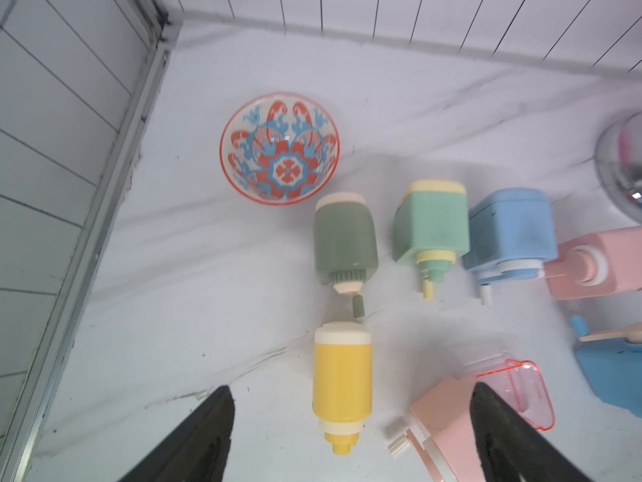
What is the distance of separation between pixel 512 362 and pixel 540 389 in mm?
36

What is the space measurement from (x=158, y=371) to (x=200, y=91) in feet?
1.011

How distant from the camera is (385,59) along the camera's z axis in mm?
361

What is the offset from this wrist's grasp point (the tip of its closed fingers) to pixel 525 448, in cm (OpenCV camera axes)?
(4.2, -0.4, -3.3)

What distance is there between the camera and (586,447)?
24.3cm

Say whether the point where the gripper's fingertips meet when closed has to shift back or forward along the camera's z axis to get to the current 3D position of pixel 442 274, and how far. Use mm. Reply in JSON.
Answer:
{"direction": "forward", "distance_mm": 130}

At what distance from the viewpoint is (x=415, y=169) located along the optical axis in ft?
1.049

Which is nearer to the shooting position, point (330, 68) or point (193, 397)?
point (193, 397)

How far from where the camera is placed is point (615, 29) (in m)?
0.318

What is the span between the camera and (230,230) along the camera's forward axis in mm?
308

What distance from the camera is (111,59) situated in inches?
14.39

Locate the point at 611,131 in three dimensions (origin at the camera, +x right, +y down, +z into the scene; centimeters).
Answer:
(37.2, -13.2, 31.8)

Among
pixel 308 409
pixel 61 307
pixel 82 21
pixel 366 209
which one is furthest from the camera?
pixel 82 21

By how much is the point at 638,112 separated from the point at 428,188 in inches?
14.58

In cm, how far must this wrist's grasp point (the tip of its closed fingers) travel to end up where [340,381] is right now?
10.7

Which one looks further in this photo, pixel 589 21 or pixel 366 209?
pixel 589 21

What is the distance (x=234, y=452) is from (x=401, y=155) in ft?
1.114

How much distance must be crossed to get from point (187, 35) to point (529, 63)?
1.555 feet

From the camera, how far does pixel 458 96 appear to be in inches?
13.55

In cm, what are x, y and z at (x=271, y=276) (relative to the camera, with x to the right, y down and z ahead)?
(-5.1, 3.6, 29.4)

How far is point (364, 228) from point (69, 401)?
316mm

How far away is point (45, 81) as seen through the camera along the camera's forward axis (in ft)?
1.010

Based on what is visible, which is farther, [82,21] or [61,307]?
[82,21]

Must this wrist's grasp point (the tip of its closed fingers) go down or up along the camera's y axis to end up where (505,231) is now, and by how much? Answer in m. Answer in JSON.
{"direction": "up", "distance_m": 0.058}

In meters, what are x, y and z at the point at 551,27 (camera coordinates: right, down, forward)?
(0.300, -0.261, 0.330)

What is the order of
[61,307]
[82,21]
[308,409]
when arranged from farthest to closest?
[82,21] → [61,307] → [308,409]

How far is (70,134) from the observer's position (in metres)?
0.334
